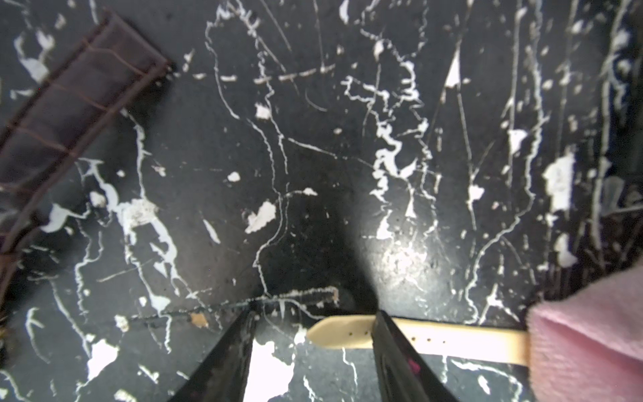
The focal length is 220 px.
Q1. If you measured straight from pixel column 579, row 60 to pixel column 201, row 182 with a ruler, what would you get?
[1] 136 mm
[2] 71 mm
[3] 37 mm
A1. 1

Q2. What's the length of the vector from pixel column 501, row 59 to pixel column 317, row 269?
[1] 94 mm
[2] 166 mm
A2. 1

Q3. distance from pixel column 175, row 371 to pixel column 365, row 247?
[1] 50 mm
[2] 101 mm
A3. 2

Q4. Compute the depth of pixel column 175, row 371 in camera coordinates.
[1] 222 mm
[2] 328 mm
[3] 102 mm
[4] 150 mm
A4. 3

